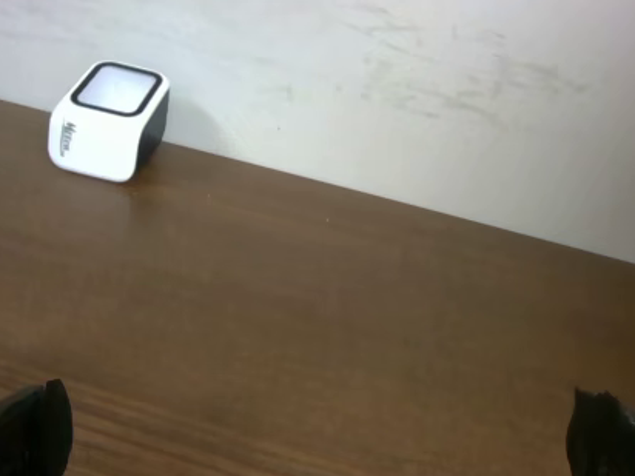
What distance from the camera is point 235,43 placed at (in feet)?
1.863

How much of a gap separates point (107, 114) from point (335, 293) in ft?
0.937

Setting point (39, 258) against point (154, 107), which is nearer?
point (39, 258)

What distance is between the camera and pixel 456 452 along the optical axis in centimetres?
31.7

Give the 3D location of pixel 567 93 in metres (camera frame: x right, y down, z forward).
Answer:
(0.280, -0.162, 0.561)

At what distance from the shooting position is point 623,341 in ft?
1.588

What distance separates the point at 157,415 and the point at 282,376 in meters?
0.085

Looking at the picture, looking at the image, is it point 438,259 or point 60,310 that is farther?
point 438,259

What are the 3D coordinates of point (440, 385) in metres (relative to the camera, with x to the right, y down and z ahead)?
(0.089, 0.108, 0.366)

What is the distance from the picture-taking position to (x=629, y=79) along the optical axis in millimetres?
548

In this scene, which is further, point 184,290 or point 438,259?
point 438,259

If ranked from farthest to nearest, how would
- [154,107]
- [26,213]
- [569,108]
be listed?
[569,108] > [154,107] > [26,213]

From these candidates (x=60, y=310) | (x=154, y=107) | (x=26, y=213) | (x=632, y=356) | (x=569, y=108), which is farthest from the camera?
(x=569, y=108)

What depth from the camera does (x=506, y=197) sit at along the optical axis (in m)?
0.627

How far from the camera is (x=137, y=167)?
523 millimetres

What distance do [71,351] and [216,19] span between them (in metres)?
0.405

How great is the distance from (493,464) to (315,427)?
0.116 m

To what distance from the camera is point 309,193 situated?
0.599 m

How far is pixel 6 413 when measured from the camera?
0.254ft

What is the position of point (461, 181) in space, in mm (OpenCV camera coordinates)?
(178, -71, 622)

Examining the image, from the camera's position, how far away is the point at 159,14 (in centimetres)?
55.9

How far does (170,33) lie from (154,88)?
0.265 ft

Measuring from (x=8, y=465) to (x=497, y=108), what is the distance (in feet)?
1.934
